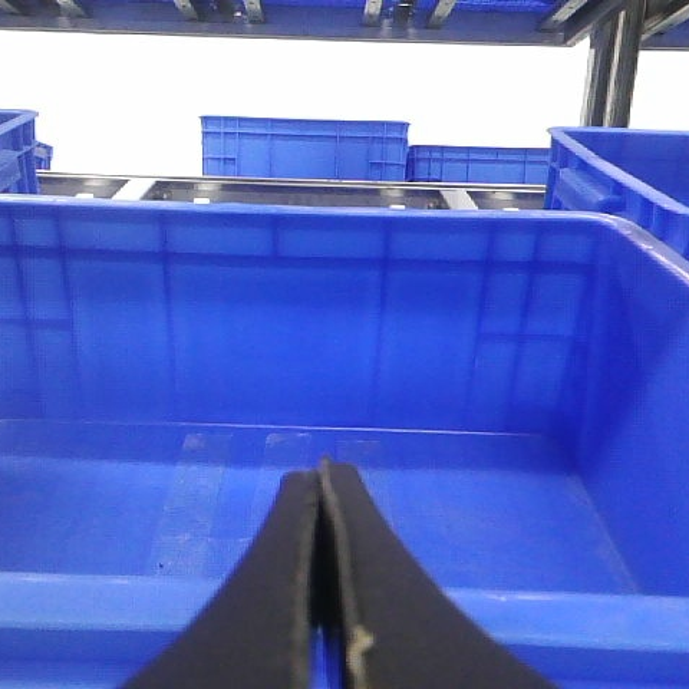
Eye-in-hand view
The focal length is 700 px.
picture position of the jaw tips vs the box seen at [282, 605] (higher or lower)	higher
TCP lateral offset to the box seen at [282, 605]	left 0.005 metres
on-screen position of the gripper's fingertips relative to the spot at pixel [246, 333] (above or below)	below
